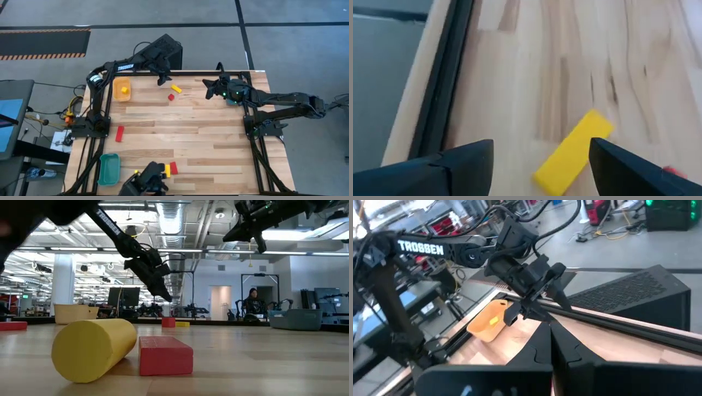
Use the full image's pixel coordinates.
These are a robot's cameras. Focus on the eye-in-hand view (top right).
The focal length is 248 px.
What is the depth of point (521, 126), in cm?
21.2
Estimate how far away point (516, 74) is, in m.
0.24
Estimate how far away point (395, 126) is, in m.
0.20
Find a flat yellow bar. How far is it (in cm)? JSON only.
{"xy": [573, 154], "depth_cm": 18.6}
